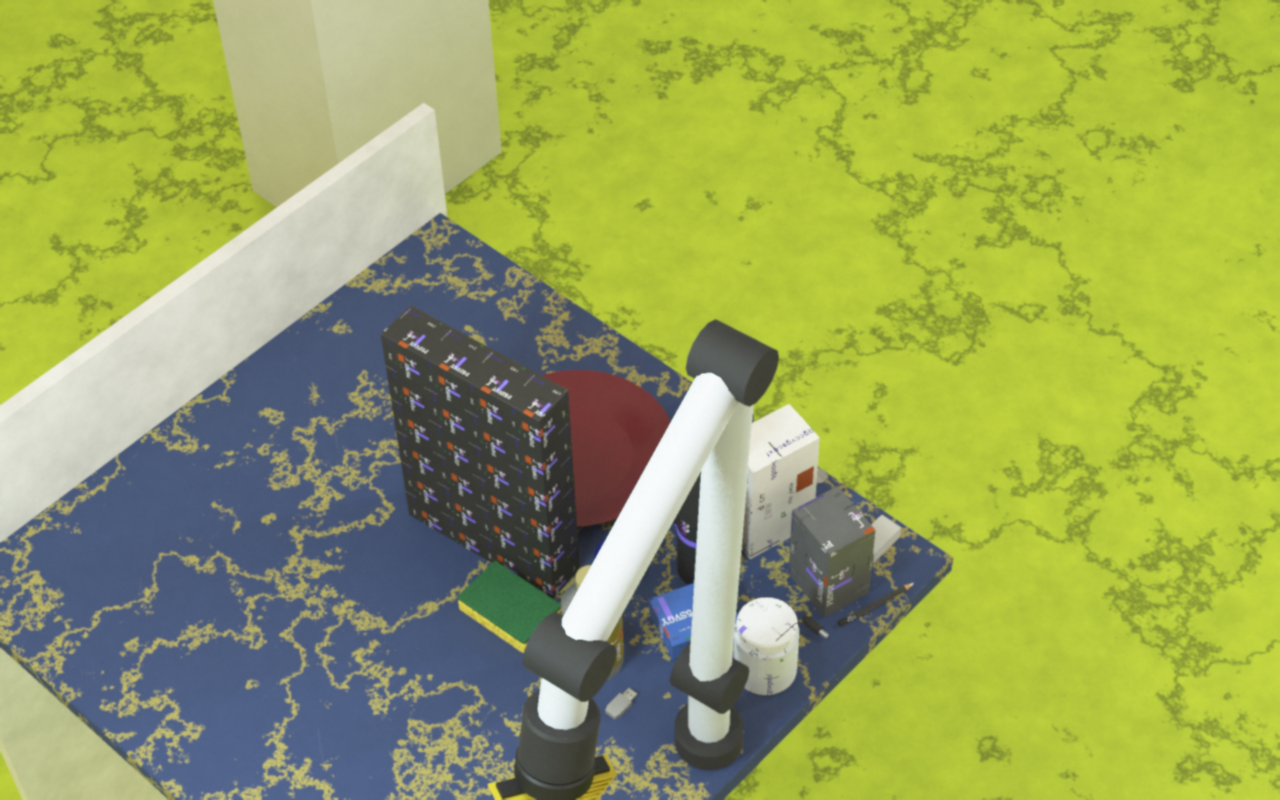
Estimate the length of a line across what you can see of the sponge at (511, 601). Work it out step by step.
Physical size ≈ 7.1 cm
Edges: (492, 630), (526, 581)
Apparent size = √((526 − 492)² + (630 − 581)²) = 60 px
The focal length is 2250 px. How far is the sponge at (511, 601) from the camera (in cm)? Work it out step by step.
Distance from the camera = focal length × physical size / apparent size = 2250 × 7.1 / 60 = 266.2 cm
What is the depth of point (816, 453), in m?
2.53
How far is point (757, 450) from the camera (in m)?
2.50
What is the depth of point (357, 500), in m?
2.67
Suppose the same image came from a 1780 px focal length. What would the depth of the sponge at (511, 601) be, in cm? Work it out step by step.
Distance from the camera = focal length × physical size / apparent size = 1780 × 7.1 / 60 = 210.6 cm
